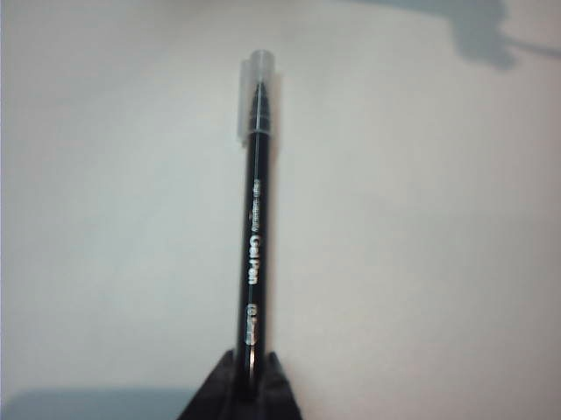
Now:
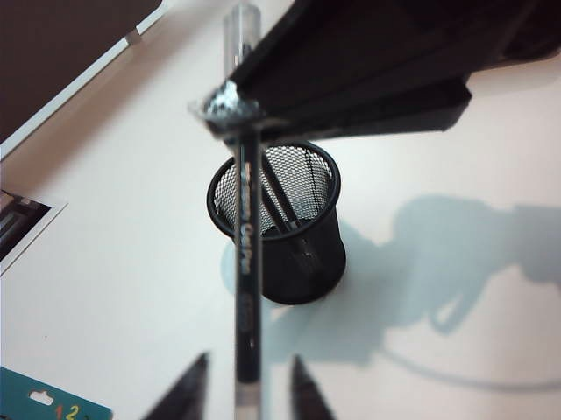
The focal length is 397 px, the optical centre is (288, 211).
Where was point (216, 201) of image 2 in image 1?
out of view
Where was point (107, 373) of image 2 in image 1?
out of view
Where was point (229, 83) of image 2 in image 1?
moved
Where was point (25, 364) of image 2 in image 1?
out of view
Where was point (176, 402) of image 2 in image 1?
on the gripper
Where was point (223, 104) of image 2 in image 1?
moved
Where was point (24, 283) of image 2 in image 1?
out of view
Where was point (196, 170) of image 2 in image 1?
out of view
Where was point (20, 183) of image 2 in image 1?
out of view
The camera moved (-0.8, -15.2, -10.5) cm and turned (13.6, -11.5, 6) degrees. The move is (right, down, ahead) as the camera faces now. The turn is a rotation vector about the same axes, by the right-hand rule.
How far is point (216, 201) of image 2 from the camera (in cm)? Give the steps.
Match in image 1: out of view, so can't triangulate
Depth by eye ≈ 27.3 cm
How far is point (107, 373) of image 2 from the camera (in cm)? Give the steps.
Match in image 1: out of view, so can't triangulate
Depth by eye ≈ 31.0 cm
